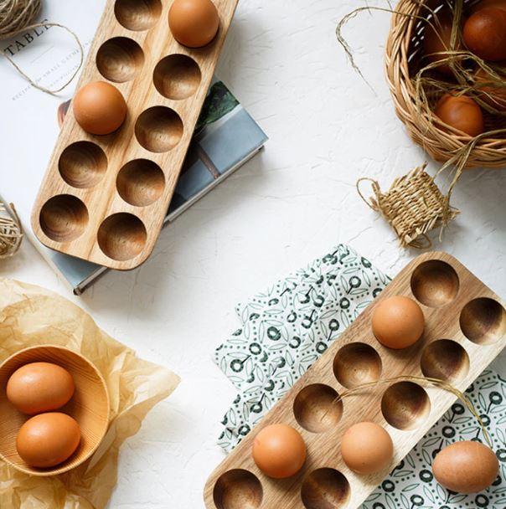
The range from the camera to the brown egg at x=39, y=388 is 103.6 centimeters.
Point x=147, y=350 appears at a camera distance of 110.8 centimeters.
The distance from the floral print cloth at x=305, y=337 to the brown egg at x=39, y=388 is 23.6 centimeters.
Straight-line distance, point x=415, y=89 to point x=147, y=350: 33.0 centimeters.
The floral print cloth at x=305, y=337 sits 109.7 centimeters from the camera.
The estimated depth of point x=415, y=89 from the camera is 105.9 centimeters.
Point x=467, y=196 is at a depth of 113.8 centimeters.
